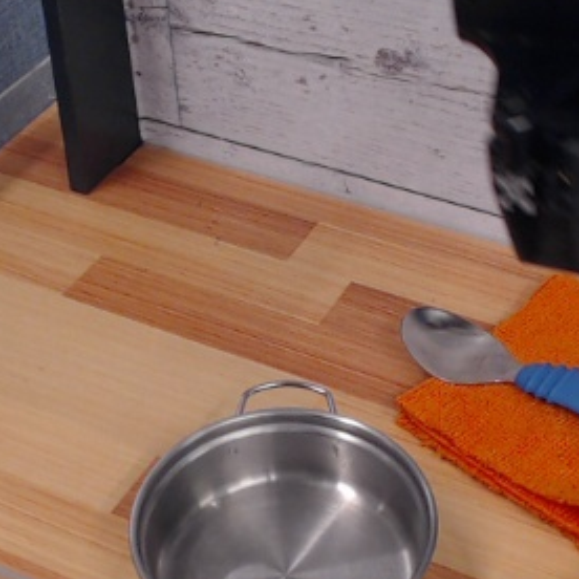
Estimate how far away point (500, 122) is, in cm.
32.0
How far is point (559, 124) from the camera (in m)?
0.33
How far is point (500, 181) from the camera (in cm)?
34.8
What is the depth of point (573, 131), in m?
0.34
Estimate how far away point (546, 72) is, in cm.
33.2
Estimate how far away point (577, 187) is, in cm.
33.4
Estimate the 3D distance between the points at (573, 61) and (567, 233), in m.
0.05
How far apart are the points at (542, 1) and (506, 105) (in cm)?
3.3
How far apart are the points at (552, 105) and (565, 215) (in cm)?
3.3
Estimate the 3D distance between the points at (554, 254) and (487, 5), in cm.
7.3
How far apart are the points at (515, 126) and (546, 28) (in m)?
0.04
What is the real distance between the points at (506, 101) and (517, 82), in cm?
0.9
